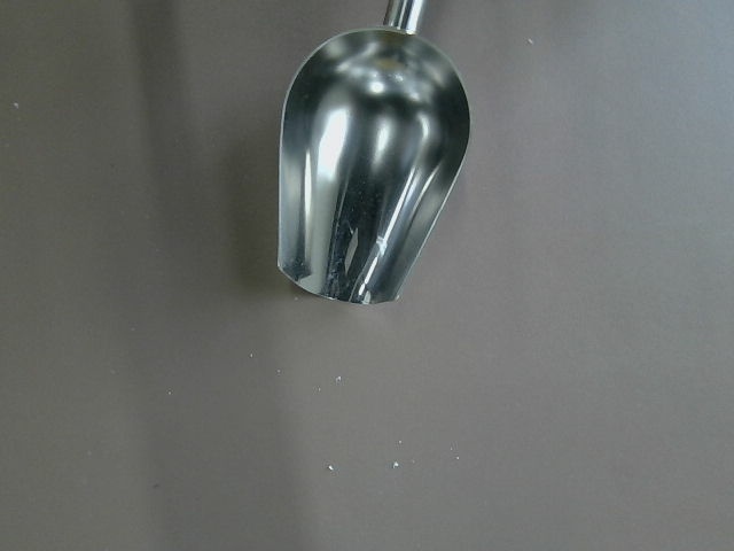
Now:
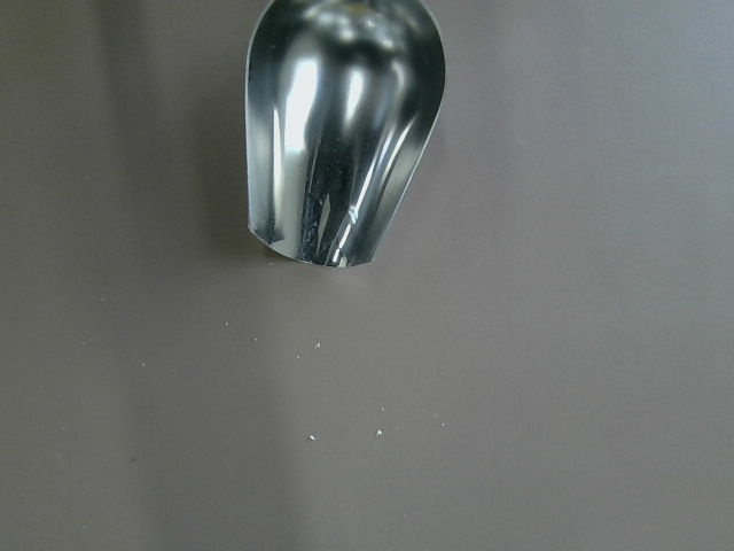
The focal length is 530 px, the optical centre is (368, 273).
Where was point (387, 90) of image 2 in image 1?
[413, 138]
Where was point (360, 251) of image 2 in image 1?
[384, 289]
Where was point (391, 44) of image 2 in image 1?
[418, 97]
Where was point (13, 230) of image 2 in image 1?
[49, 260]
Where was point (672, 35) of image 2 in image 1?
[682, 90]
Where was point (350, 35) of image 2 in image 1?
[379, 87]
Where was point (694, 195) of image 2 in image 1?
[702, 242]
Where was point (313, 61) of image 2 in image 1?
[344, 110]
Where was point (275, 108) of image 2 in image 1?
[308, 152]
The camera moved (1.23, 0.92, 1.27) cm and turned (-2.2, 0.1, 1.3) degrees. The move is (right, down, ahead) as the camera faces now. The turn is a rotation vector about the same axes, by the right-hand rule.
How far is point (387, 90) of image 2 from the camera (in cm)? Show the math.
In image 1: (413, 138)
Lens distortion: small
With the camera's turn undone = (413, 138) rotated by (2.2, -0.1, -1.3) degrees = (409, 115)
Parallax in y = 115 - 90 = 25 px
Pixels from centre = 115 - 273 = -158 px
Depth = (focal length * move down - pixels from centre * move ahead) / parallax = (530 * 0.92 - (-158) * 1.27) / 25 = (487.6 - (-200.66)) / 25 = 688.26 / 25 = 27.5 cm
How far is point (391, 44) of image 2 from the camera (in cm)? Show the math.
In image 1: (418, 97)
Lens distortion: small
With the camera's turn undone = (418, 97) rotated by (2.2, -0.1, -1.3) degrees = (413, 73)
Parallax in y = 73 - 44 = 29 px
Pixels from centre = 73 - 273 = -200 px
Depth = (focal length * move down - pixels from centre * move ahead) / parallax = (530 * 0.92 - (-200) * 1.27) / 29 = (487.6 - (-254)) / 29 = 741.6 / 29 = 25.6 cm
